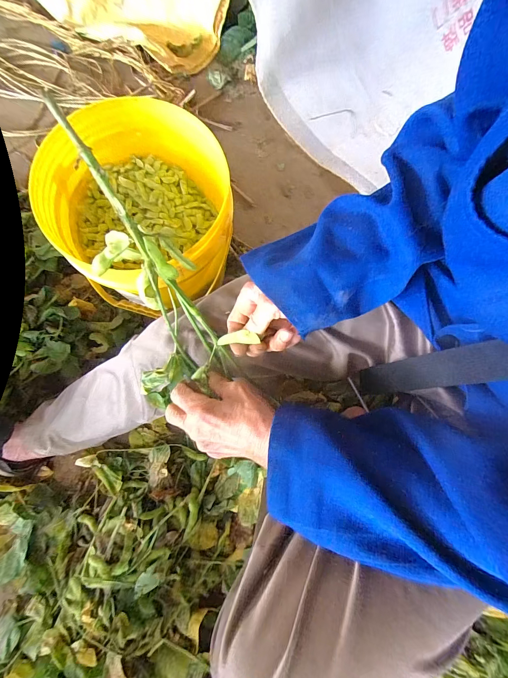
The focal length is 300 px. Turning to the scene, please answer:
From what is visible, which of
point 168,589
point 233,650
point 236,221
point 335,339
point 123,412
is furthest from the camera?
point 236,221

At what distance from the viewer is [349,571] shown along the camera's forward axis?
23.5cm

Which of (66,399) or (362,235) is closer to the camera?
(362,235)

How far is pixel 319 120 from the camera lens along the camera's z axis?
728 millimetres

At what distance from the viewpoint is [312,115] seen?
724 millimetres

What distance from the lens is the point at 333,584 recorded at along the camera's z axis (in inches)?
9.03

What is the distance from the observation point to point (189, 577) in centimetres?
50.9

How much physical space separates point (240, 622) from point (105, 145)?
1.996 feet

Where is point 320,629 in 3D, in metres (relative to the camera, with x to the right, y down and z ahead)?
(0.047, 0.206, 0.213)

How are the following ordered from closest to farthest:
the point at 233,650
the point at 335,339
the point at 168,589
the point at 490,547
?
the point at 490,547 < the point at 233,650 < the point at 335,339 < the point at 168,589

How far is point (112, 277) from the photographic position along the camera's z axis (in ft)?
1.30

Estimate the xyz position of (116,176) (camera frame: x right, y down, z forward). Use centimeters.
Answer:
(-21.9, -26.0, 48.1)

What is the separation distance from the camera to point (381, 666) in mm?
210

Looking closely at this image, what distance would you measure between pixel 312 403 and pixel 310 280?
37.3 cm

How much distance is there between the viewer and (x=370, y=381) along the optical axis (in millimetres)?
363

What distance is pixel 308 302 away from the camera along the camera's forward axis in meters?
0.28

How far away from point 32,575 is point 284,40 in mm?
1148

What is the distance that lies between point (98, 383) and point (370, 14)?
97.8cm

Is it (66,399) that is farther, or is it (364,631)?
(66,399)

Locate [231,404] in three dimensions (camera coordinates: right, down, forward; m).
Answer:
(-0.022, 0.063, 0.290)

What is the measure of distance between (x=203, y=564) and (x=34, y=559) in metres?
0.29

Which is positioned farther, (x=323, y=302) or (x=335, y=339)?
(x=335, y=339)

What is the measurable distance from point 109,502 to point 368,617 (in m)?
0.46
